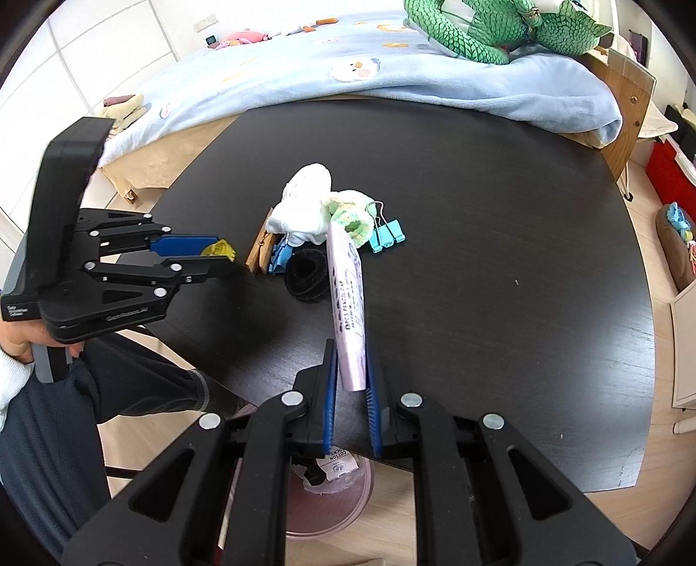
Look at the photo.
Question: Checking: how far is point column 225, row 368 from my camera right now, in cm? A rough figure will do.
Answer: 16

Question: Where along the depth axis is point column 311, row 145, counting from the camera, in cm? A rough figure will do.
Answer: 28

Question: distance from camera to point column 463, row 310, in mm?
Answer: 156

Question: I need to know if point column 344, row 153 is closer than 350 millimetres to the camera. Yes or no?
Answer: Yes.

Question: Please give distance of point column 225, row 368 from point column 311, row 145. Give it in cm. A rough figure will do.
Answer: 25

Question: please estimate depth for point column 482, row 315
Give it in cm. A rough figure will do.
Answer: 15

